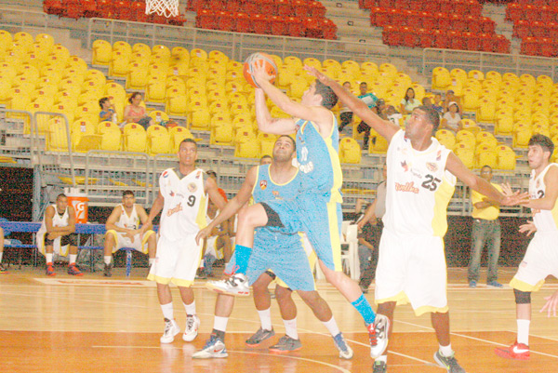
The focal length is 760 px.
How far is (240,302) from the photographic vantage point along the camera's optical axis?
967 centimetres

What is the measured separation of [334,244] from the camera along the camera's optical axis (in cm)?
573

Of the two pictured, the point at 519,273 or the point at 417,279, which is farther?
the point at 519,273

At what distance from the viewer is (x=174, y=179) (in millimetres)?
6930

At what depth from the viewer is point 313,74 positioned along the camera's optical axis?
17.3 feet

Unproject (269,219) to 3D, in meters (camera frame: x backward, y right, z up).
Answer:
(-5.61, -0.07, -0.25)

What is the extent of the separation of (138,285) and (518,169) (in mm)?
9818

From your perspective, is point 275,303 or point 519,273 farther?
point 275,303

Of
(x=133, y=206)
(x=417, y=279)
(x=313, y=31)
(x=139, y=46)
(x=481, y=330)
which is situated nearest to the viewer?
(x=417, y=279)

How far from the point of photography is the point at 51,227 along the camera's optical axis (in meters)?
12.0

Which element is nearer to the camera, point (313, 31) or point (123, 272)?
point (123, 272)

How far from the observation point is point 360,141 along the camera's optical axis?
17312mm

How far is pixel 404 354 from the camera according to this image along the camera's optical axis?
628cm

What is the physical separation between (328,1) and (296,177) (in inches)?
695

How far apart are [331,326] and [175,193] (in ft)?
6.25

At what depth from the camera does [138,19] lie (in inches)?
770

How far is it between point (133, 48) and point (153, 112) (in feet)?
10.2

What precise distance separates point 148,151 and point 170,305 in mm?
7945

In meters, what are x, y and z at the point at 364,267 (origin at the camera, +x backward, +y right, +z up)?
(-12.27, 1.38, -1.31)

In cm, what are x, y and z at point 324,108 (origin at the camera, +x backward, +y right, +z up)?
(-571, 34, 59)

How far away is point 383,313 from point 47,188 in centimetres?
947

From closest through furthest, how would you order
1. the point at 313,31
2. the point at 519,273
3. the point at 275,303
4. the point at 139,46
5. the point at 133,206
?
the point at 519,273
the point at 275,303
the point at 133,206
the point at 139,46
the point at 313,31

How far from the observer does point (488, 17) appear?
942 inches
